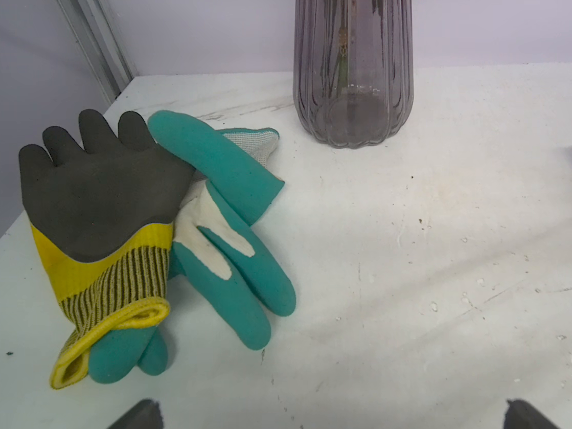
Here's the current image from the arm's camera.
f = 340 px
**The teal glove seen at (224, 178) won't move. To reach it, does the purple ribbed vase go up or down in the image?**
down

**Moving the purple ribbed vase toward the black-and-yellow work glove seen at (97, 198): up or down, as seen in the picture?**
down

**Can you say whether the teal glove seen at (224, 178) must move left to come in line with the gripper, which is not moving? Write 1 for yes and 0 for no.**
0

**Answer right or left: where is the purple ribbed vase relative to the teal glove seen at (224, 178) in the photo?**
right

